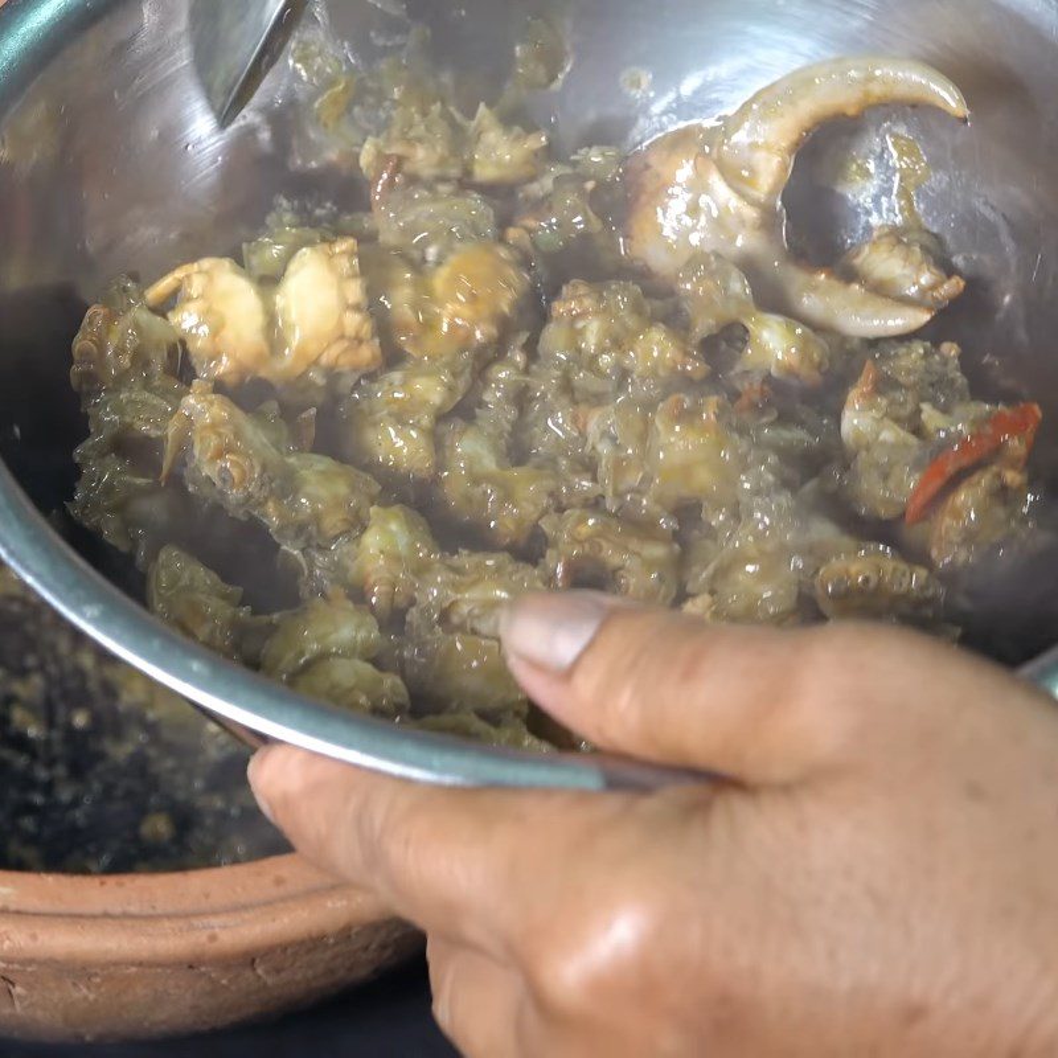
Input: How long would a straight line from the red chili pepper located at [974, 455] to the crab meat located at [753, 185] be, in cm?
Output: 8.6
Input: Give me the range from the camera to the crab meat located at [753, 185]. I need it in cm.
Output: 39.6
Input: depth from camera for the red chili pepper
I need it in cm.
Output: 35.2
